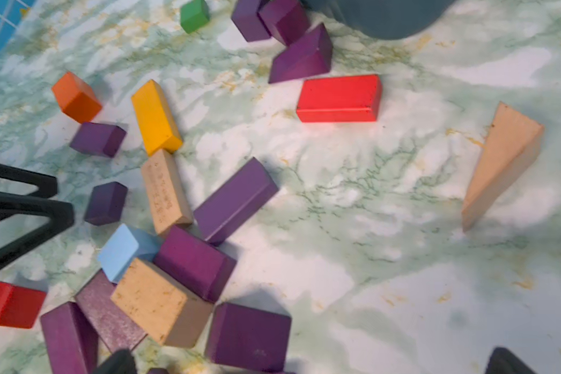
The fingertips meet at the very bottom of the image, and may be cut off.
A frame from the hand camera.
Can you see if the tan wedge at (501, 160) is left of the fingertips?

No

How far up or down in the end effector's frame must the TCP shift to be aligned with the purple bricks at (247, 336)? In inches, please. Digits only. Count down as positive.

3.3

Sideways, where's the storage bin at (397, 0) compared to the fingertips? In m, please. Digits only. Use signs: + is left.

-0.062

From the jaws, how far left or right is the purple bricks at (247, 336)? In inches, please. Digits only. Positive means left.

1.2

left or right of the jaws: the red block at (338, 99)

right

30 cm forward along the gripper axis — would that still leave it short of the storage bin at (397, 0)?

No

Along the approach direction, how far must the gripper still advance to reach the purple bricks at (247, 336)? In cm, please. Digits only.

7.8

